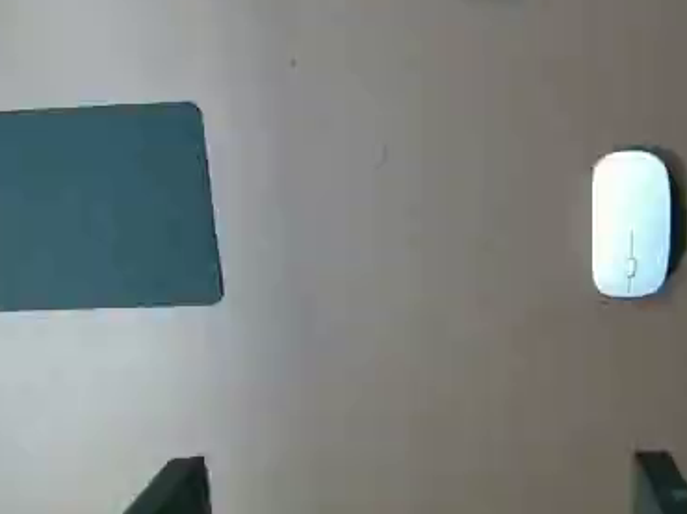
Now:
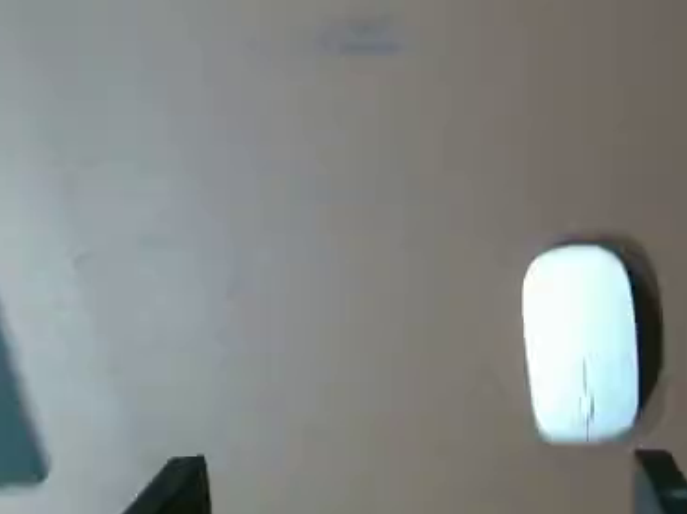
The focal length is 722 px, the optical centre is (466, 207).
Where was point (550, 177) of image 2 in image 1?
[618, 100]
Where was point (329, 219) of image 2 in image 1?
[459, 118]
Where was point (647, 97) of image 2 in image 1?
out of view
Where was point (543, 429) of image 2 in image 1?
[596, 281]
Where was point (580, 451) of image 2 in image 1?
[621, 304]
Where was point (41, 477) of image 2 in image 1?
[217, 299]
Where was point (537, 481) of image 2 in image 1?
[587, 330]
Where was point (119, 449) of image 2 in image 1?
[280, 282]
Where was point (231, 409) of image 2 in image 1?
[368, 256]
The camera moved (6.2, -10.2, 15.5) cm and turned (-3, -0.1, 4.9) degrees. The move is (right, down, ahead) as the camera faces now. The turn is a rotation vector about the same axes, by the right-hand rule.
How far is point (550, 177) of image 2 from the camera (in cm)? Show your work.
In image 1: (618, 100)
Lens distortion: small
Without the rotation = (618, 100) rotated by (3, 0.1, -4.9) degrees = (609, 48)
Disparity in y = 48 - 177 = -129 px
Pixels from centre = 48 - 207 = -159 px
Depth = (focal length * move down - pixels from centre * move ahead) / disparity = (722 * (-10.2) - (-159) * 15.5) / (-129) = (-7364.4 - (-2464.5)) / (-129) = -4899.9 / (-129) = 38.0 cm
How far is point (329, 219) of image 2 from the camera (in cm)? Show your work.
In image 1: (459, 118)
Lens distortion: small
Without the rotation = (459, 118) rotated by (3, 0.1, -4.9) degrees = (451, 80)
Disparity in y = 80 - 219 = -139 px
Pixels from centre = 80 - 207 = -127 px
Depth = (focal length * move down - pixels from centre * move ahead) / disparity = (722 * (-10.2) - (-127) * 15.5) / (-139) = (-7364.4 - (-1968.5)) / (-139) = -5395.9 / (-139) = 38.8 cm
